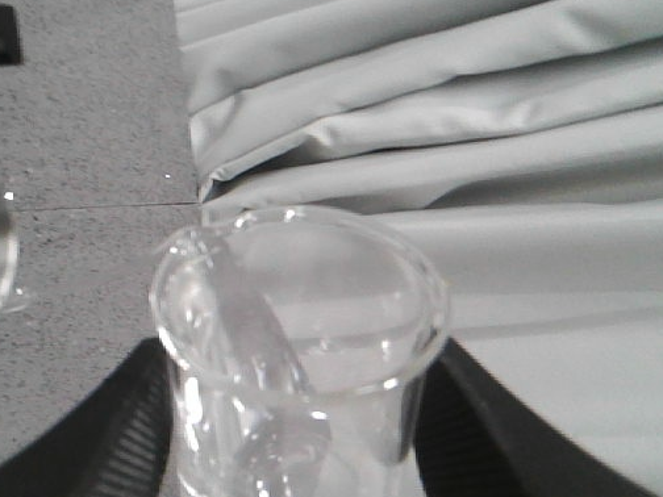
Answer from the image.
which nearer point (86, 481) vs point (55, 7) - point (86, 481)
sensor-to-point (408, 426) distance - 0.13 metres
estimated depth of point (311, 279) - 0.13 metres
